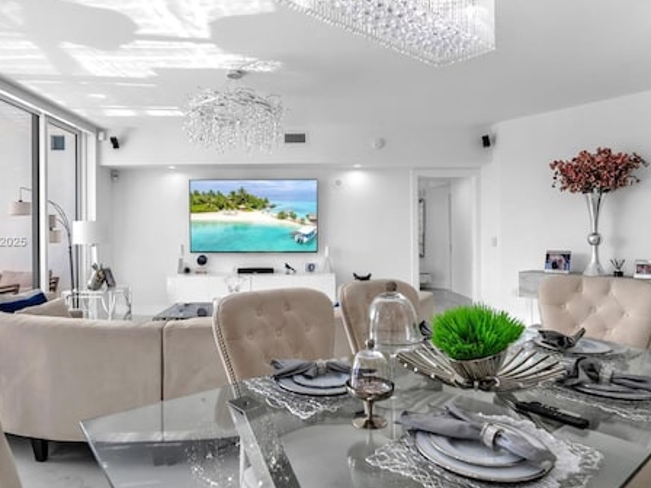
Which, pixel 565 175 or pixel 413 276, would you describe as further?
pixel 413 276

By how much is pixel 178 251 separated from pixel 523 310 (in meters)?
4.55

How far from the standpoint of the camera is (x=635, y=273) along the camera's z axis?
439 centimetres

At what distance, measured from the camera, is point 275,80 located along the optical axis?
13.1 ft

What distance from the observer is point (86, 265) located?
565 centimetres

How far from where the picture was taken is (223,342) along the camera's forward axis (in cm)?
167

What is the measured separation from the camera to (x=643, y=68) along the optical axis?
3.86m

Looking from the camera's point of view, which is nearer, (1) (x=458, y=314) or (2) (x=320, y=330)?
(1) (x=458, y=314)

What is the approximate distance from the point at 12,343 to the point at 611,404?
2644 millimetres

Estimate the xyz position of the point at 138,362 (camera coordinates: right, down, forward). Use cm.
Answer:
(-96, 61, 227)

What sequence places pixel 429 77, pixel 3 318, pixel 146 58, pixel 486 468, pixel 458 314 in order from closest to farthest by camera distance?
pixel 486 468
pixel 458 314
pixel 3 318
pixel 146 58
pixel 429 77

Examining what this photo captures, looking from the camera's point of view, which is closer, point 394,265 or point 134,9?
point 134,9

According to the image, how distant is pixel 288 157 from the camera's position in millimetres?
5784

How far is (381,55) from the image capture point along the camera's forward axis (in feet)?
11.4

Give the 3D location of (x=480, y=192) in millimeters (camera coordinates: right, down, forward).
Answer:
(2068, -697, 6121)

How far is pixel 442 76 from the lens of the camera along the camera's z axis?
4008 mm

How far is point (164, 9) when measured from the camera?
268 cm

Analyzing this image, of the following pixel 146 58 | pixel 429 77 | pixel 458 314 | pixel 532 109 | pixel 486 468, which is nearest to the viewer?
pixel 486 468

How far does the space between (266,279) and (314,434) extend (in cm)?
493

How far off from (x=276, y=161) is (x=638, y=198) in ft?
12.9

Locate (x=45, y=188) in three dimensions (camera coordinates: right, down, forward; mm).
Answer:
(-3060, -614, 4754)

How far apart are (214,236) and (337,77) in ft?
10.2

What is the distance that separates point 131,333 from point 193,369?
0.37 metres
